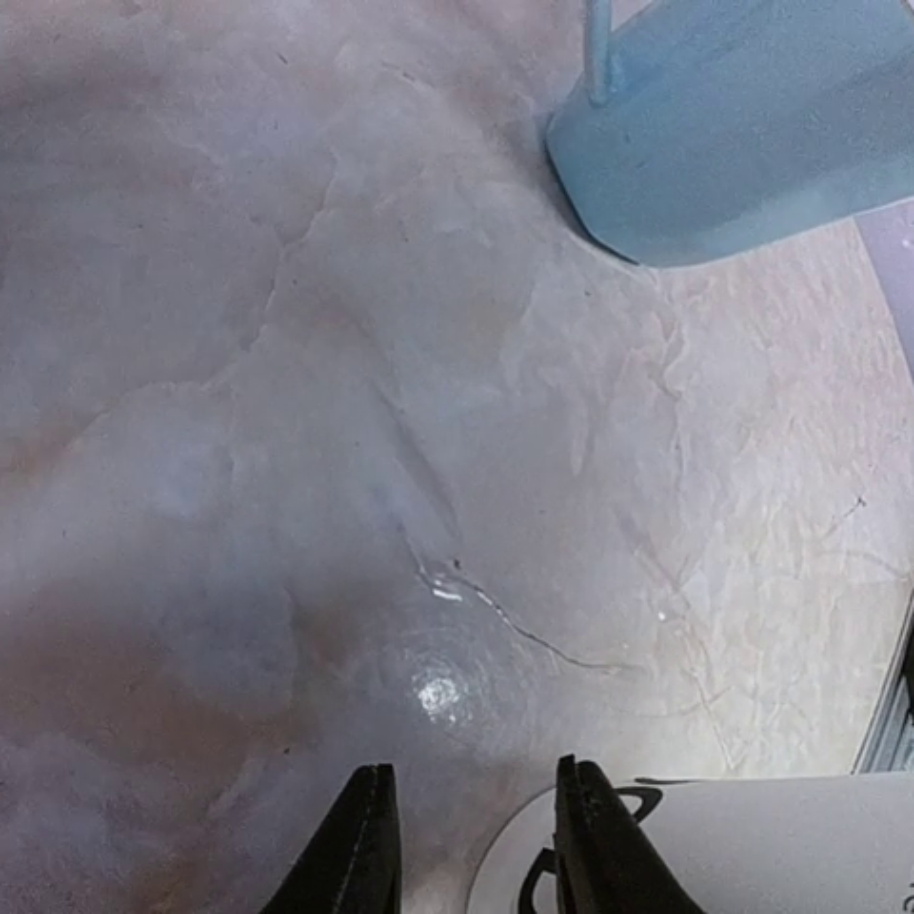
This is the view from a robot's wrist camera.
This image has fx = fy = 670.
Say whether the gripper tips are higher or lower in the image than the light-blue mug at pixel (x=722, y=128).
lower

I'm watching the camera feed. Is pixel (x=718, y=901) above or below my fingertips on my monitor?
below

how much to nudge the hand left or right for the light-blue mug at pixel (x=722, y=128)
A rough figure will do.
right 6cm

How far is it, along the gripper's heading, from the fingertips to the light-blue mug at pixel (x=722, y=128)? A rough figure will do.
9cm

